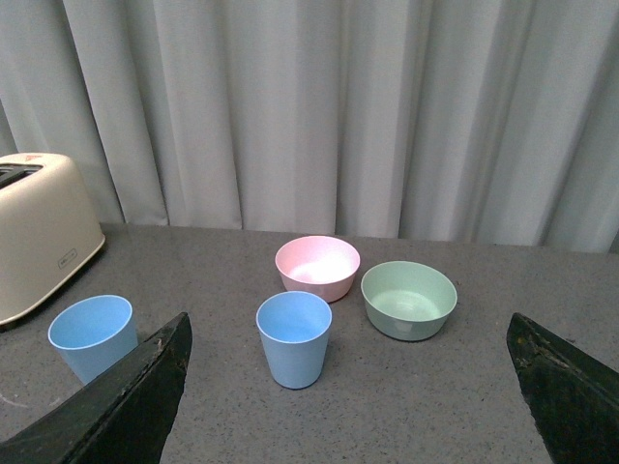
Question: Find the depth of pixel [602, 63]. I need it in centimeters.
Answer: Estimated at 52.1 centimeters.

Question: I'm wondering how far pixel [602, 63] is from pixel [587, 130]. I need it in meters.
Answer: Just about 0.110 meters.

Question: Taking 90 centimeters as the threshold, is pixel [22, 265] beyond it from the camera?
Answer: No.

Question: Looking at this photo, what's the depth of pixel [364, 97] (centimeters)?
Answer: 58.6 centimeters from the camera.

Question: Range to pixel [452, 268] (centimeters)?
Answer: Around 60.5 centimeters.

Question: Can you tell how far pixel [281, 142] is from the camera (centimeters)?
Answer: It's roughly 61.3 centimeters from the lens.

